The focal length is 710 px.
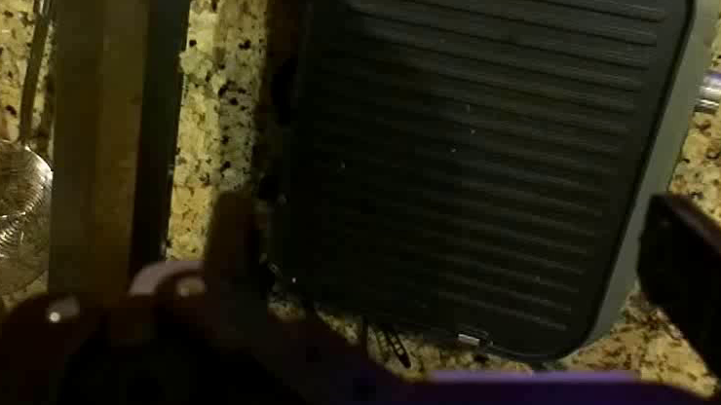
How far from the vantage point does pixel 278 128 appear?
1.944ft

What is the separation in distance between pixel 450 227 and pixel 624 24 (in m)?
0.17

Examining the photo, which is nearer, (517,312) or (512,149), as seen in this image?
(512,149)

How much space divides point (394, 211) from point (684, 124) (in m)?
0.19

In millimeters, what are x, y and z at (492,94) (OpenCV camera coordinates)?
(84, -70, 462)

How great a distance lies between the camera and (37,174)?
0.65 meters

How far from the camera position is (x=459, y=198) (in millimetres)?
489

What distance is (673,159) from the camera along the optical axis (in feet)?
1.52

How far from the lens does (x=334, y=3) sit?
465 millimetres

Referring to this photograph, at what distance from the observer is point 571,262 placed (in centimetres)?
48.7

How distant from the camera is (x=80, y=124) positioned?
1.004 feet

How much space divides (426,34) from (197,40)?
0.22 metres

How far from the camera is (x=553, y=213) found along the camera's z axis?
47.9 cm

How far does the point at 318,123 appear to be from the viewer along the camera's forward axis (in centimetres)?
49.3

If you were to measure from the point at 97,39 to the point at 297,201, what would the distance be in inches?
9.96

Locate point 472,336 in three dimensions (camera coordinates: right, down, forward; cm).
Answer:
(7.9, 9.5, 52.3)

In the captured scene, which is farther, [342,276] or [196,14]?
[196,14]

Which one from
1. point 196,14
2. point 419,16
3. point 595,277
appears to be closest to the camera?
point 419,16

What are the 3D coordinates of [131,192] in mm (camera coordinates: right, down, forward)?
(-98, -4, 300)

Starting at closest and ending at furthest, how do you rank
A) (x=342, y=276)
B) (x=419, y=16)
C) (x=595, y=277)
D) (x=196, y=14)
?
1. (x=419, y=16)
2. (x=595, y=277)
3. (x=342, y=276)
4. (x=196, y=14)

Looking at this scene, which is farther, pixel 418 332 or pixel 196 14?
pixel 196 14

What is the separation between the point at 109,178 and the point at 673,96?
1.083ft

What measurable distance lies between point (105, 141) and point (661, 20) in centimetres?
32.5
